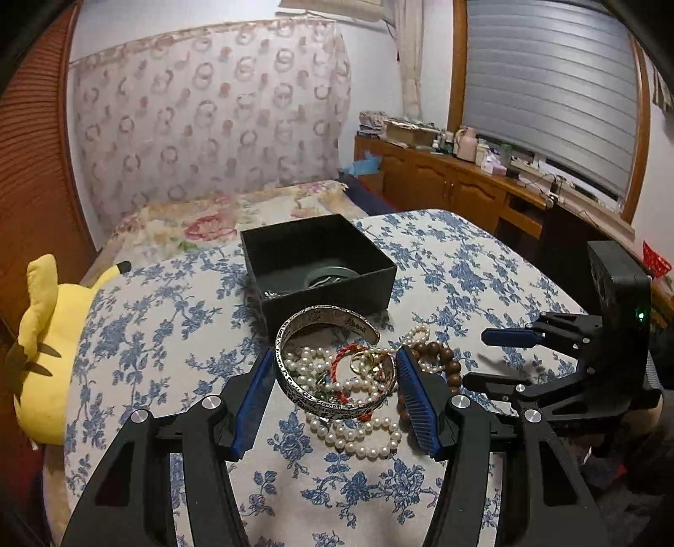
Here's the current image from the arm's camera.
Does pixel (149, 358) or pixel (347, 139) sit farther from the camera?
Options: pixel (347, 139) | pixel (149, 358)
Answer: pixel (347, 139)
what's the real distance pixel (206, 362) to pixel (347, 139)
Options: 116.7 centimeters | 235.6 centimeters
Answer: 235.6 centimeters
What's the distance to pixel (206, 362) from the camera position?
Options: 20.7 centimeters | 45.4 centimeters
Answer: 20.7 centimeters
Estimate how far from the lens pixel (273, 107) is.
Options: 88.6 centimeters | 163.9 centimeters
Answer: 163.9 centimeters
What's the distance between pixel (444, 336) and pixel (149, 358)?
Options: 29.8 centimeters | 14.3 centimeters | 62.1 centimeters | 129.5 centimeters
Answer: 29.8 centimeters
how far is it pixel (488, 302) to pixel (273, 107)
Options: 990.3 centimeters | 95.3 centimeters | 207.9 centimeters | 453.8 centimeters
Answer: 207.9 centimeters
